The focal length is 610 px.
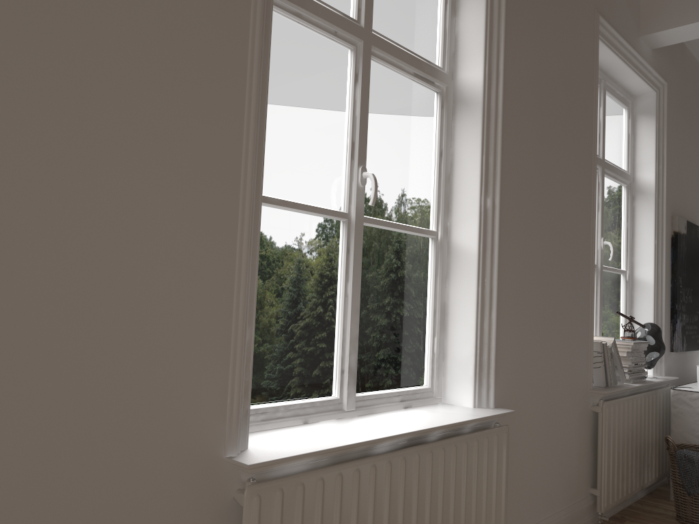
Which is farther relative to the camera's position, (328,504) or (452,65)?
(452,65)

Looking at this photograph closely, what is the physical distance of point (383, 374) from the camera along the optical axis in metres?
2.16

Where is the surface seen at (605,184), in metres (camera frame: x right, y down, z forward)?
(1.59, -0.48, 3.76)

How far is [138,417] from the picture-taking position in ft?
4.10

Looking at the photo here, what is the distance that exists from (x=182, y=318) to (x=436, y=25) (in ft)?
5.57

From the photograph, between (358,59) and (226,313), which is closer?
(226,313)

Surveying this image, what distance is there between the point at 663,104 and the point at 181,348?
3827mm

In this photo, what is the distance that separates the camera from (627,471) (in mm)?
3165

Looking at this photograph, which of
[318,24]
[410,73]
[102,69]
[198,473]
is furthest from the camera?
[410,73]

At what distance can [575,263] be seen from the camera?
9.49 feet

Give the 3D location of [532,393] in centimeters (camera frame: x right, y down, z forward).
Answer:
(77, 55, 255)

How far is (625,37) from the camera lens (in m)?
3.46

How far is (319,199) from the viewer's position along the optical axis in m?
1.94

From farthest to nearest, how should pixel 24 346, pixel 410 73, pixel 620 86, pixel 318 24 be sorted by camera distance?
pixel 620 86
pixel 410 73
pixel 318 24
pixel 24 346

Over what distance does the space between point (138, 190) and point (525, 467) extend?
1.97 meters

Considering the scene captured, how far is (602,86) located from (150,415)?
133 inches

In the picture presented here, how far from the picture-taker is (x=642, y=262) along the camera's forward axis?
13.0ft

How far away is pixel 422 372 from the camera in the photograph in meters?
2.34

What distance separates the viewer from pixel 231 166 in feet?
4.70

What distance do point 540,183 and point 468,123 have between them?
0.49 meters

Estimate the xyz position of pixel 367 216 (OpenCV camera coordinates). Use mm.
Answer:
(62, -157, 2089)

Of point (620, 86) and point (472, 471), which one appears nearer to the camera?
point (472, 471)

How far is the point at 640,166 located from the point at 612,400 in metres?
1.76
